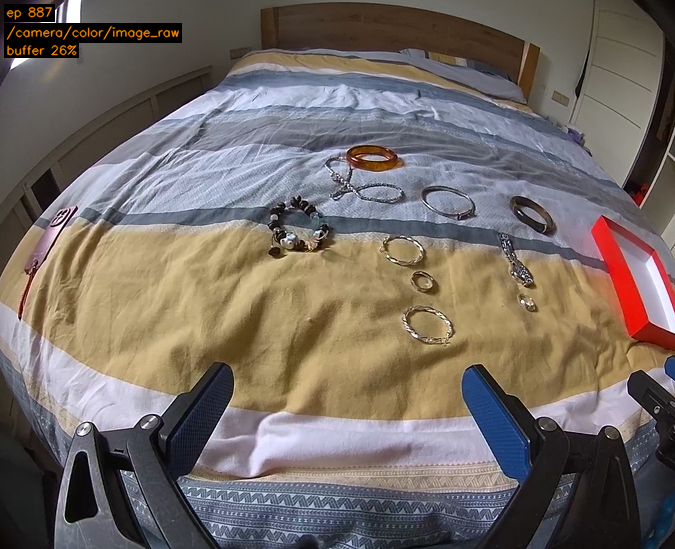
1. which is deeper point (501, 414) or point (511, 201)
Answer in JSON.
{"estimate": "point (511, 201)"}
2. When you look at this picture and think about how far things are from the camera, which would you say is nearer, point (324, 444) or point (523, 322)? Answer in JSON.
{"estimate": "point (324, 444)"}
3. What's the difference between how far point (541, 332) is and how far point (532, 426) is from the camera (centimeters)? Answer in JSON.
{"estimate_cm": 12.0}
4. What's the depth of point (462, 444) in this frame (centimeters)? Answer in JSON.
{"estimate_cm": 12.8}
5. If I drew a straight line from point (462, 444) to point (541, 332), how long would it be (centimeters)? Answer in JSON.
{"estimate_cm": 12.0}
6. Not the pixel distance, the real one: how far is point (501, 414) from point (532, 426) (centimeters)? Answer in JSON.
{"estimate_cm": 1.3}
